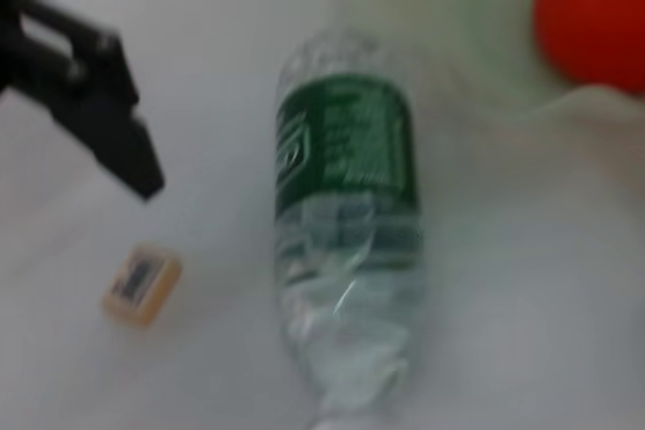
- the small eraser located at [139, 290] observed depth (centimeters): 31
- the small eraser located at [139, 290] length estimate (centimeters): 4
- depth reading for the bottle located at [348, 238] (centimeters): 26
